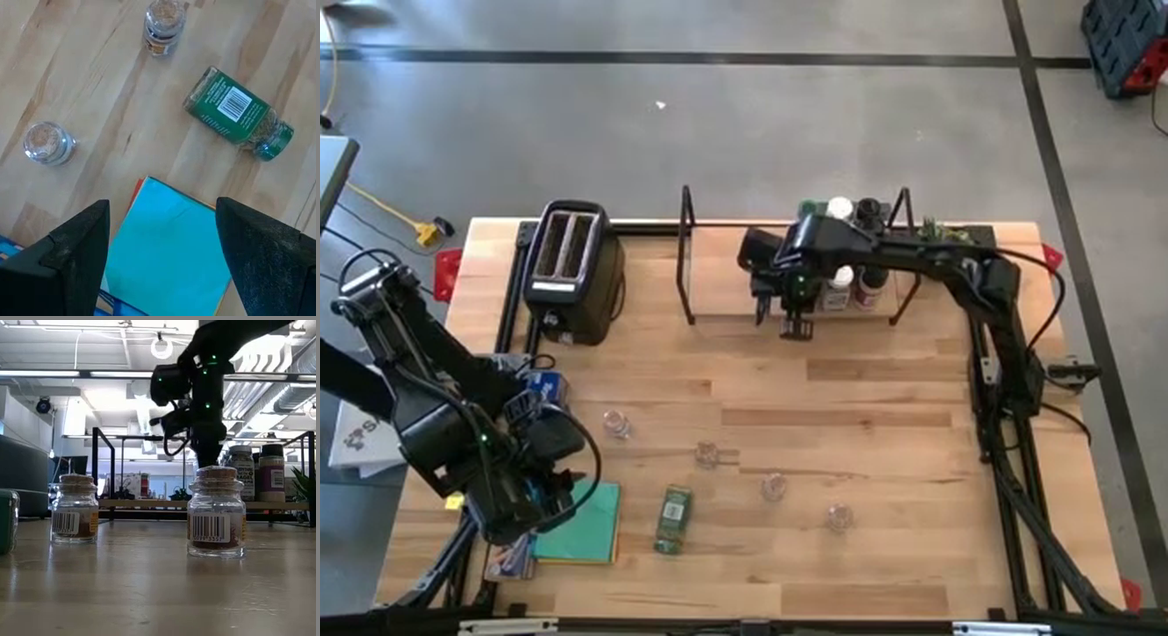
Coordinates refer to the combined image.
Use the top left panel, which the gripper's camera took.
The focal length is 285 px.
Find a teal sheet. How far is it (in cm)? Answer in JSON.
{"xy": [166, 228], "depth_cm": 29.7}
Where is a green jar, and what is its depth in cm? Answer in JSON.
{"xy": [239, 112], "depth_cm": 27.8}
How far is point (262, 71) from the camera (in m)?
0.328
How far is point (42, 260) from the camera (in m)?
0.061
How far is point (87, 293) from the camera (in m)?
0.076
